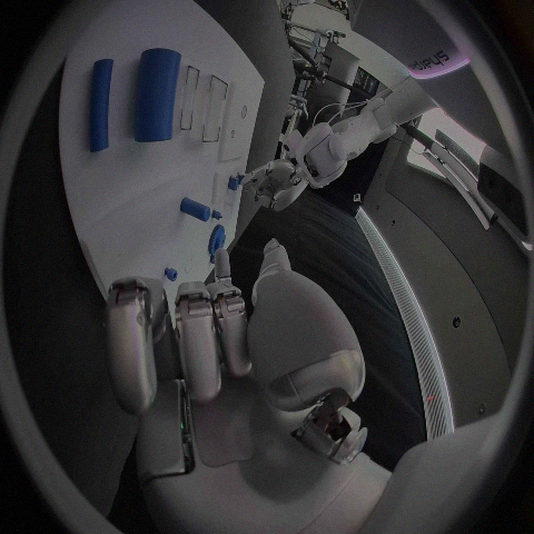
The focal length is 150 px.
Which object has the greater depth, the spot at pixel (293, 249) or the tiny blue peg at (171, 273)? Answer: The spot at pixel (293, 249).
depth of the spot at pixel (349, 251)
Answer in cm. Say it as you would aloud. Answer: One hundred fifty-five centimetres.
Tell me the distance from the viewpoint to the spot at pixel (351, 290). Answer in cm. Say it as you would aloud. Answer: One hundred twelve centimetres.
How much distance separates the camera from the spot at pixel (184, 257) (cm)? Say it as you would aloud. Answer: Twenty-two centimetres.
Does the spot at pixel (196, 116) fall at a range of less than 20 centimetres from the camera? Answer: Yep.
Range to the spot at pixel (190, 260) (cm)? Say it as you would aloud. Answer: Twenty-five centimetres.
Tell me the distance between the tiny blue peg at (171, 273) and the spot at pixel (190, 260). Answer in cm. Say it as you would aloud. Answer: Eight centimetres.
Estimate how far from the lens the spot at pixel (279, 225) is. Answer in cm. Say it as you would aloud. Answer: One hundred forty-one centimetres.
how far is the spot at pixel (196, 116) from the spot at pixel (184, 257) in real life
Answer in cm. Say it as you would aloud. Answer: Sixteen centimetres.
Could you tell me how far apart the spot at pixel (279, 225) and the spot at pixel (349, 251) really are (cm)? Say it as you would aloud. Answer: Eighty-seven centimetres.
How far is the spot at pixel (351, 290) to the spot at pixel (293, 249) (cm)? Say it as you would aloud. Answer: Fifty-eight centimetres.
